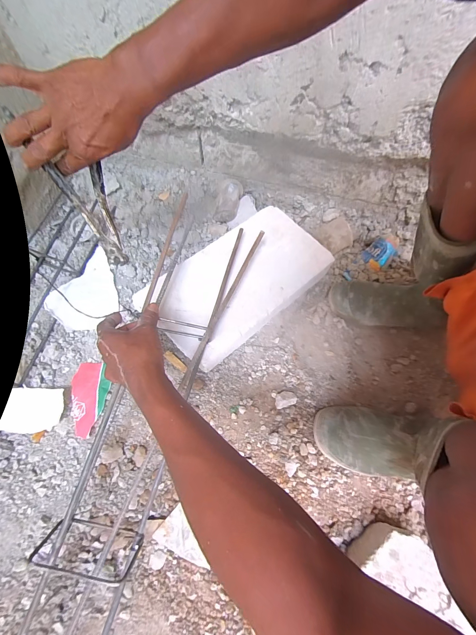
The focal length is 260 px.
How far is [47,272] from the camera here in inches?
24.29

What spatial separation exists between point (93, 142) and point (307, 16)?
251 millimetres

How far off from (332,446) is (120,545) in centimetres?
37.7

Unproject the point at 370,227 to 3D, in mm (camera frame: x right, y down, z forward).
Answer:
(342, -230, 680)

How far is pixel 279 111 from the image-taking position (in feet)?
1.63

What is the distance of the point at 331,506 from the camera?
452mm

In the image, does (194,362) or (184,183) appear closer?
(194,362)

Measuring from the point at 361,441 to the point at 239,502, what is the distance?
0.34 m

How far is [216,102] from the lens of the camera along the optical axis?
0.51 metres

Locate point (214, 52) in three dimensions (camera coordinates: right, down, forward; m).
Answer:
(-0.024, -0.264, 0.264)

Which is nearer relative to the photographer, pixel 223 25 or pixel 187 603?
pixel 223 25

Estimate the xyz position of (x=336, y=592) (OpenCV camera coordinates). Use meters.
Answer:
(0.053, 0.149, 0.143)

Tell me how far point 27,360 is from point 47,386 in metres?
0.07

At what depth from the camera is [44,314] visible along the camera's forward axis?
22.53 inches

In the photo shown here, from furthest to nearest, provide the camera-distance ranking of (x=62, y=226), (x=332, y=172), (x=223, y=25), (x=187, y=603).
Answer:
(x=62, y=226)
(x=332, y=172)
(x=187, y=603)
(x=223, y=25)

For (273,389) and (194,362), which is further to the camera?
(273,389)

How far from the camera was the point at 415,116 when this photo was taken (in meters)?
0.44

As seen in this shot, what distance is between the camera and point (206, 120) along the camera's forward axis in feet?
1.83

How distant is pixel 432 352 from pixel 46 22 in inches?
36.51

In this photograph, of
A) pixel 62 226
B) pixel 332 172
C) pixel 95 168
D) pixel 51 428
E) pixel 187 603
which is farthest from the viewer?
pixel 62 226

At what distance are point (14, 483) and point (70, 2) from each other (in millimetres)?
801

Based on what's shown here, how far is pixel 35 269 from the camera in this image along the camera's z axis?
24.05 inches

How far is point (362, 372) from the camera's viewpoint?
53.2cm
